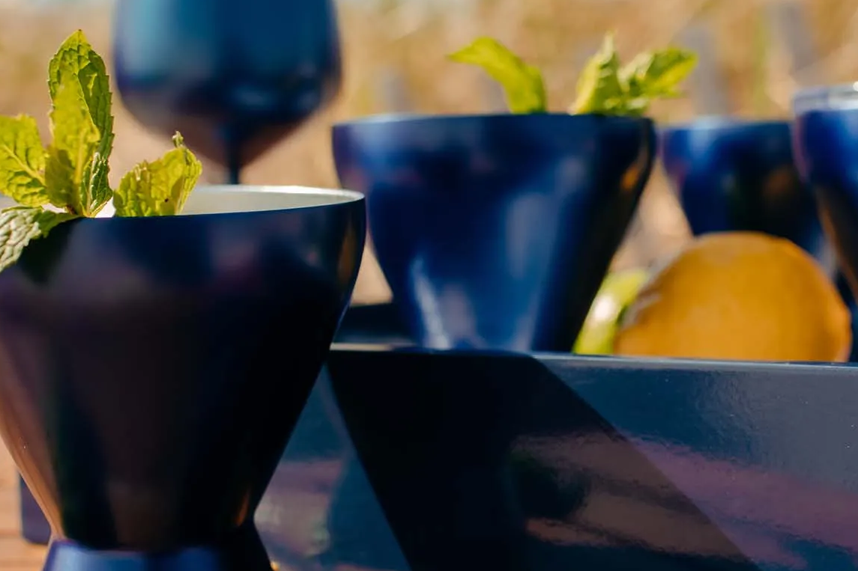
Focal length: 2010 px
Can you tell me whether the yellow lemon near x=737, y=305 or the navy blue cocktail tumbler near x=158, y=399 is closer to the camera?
The navy blue cocktail tumbler sits closer.
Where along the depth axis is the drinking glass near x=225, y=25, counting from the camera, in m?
Depth: 0.741 m.
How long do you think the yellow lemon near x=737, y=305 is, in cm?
Approximately 7.3 cm.
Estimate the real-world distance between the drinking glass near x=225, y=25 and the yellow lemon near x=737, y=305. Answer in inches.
Looks like 8.5 in.
